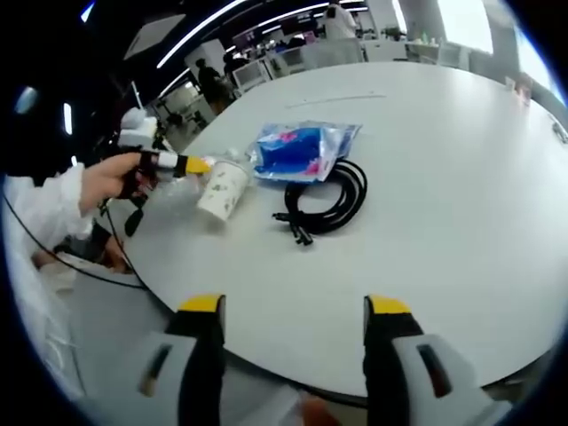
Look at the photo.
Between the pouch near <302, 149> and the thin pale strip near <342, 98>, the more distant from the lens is the thin pale strip.
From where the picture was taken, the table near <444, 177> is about 18.8 cm away.
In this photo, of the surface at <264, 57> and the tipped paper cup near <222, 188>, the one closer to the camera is the tipped paper cup near <222, 188>.
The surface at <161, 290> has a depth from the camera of 24.8 cm.
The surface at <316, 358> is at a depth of 13.5 cm.
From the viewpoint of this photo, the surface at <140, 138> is 20.7 cm away.
